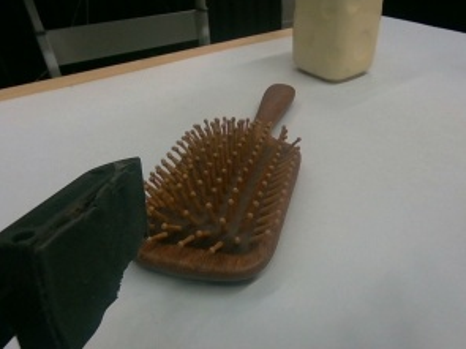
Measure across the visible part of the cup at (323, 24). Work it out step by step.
Actual span ≈ 9.7 cm
Edge pixels: (294, 23), (378, 28)
Span in pixels = √((378 − 294)² + (28 − 23)²) = 84 px
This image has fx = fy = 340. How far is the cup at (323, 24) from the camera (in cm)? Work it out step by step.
Depth = focal length × actual span / span in pixels = 340 × 9.7 / 84 = 39.3 cm
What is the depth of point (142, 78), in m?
0.409
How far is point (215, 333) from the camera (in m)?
0.156
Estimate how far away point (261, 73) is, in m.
0.427
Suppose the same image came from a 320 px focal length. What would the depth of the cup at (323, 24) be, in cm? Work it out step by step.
Depth = focal length × actual span / span in pixels = 320 × 9.7 / 84 = 37.0 cm
